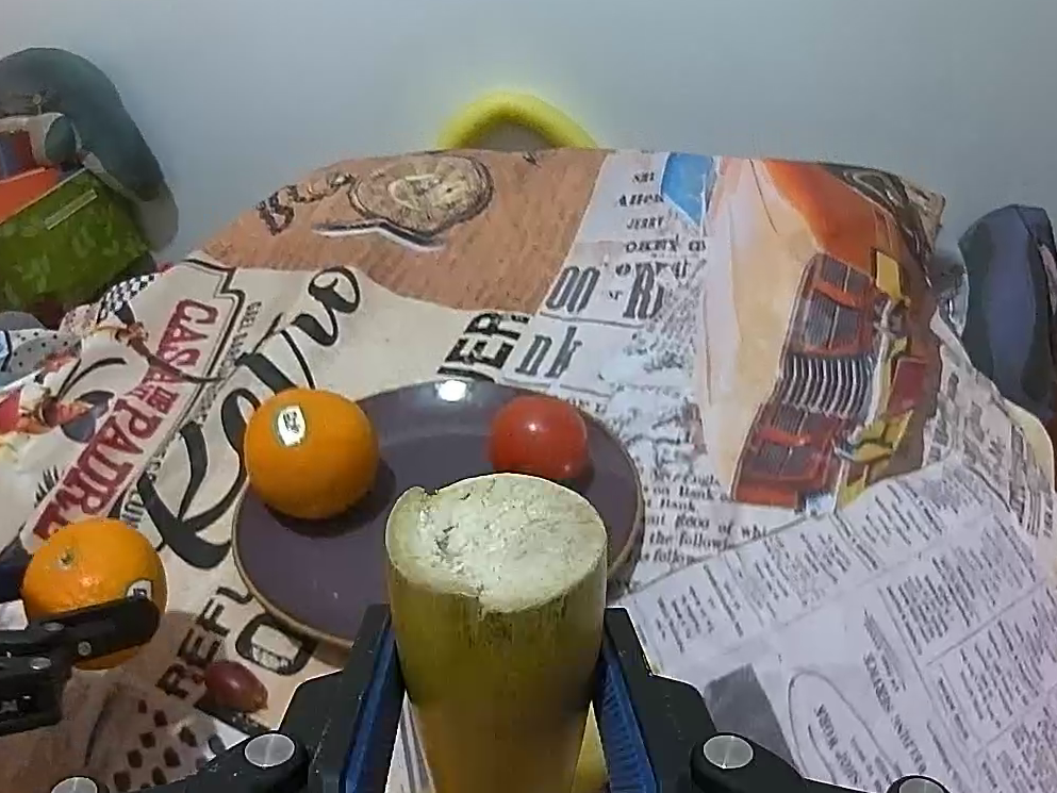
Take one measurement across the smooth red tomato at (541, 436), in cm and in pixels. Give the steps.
Actual size ≈ 4.6 cm
Opposite edges: (490, 428), (586, 444)
Apparent size = √((586 - 490)² + (444 - 428)²) = 97 px
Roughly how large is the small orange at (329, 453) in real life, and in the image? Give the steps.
Actual size ≈ 6.4 cm
Opposite edges: (244, 453), (377, 453)
Apparent size = 377 - 244 = 133 px
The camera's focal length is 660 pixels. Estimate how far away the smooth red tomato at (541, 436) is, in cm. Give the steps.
Distance from the camera = focal length · actual size / apparent size = 660 · 4.6 / 97 = 31.3 cm
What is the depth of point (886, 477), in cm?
29.0
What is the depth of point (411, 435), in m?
0.362
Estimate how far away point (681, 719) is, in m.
0.084
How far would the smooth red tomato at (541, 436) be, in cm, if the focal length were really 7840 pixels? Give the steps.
Distance from the camera = focal length · actual size / apparent size = 7840 · 4.6 / 97 = 371.8 cm
